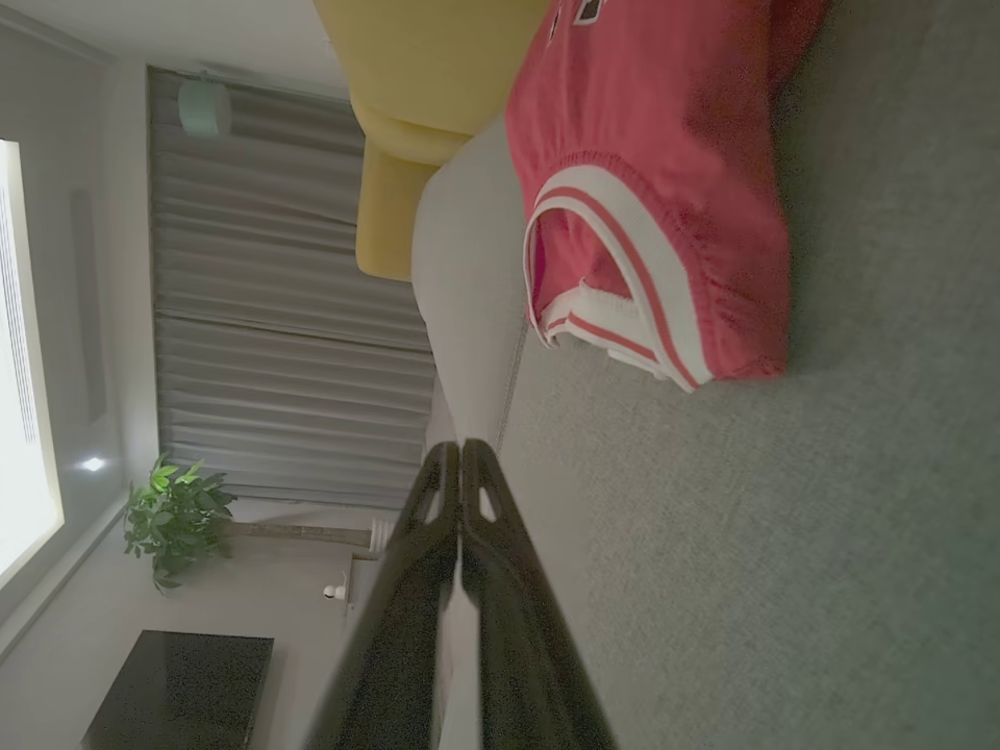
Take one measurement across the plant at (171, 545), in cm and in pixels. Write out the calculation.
Actual span ≈ 76.9 cm
Edges: (162, 592), (186, 471)
Span in pixels = √((186 − 162)² + (592 − 471)²) = 123 px
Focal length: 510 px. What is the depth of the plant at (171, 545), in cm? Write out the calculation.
Distance from the camera = focal length × actual span / span in pixels = 510 × 76.9 / 123 = 318.9 cm
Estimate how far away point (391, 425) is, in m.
4.19
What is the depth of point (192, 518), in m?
3.40
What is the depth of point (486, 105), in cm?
97.0
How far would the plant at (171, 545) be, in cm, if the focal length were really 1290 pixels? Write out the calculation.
Distance from the camera = focal length × actual span / span in pixels = 1290 × 76.9 / 123 = 806.5 cm
